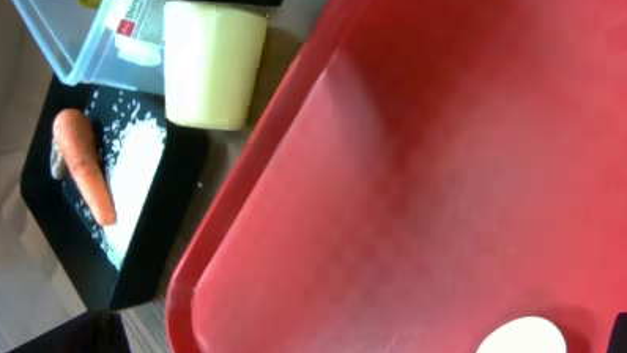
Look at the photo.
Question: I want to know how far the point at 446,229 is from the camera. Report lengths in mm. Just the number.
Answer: 268

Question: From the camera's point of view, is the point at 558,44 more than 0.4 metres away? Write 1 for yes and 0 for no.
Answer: 0

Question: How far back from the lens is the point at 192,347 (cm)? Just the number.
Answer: 40.5

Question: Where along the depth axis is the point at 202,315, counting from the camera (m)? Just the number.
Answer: 0.406

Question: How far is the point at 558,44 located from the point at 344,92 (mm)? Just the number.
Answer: 138

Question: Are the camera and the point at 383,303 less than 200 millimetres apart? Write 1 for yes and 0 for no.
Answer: 0

